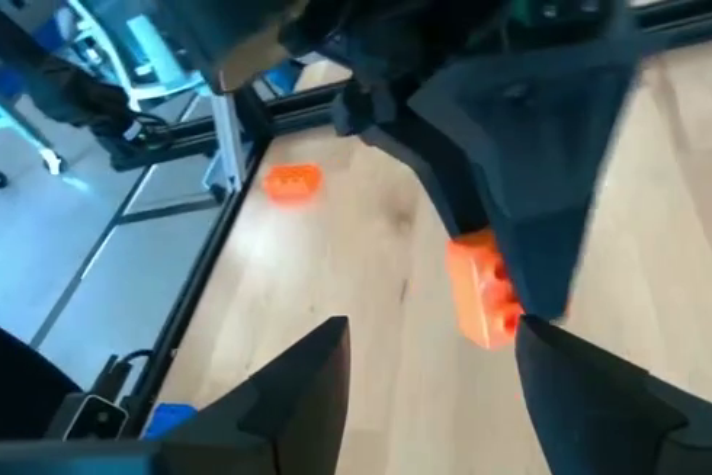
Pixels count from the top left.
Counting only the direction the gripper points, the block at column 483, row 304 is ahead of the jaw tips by 4.1 cm.
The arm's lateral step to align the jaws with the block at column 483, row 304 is 1.7 cm right.
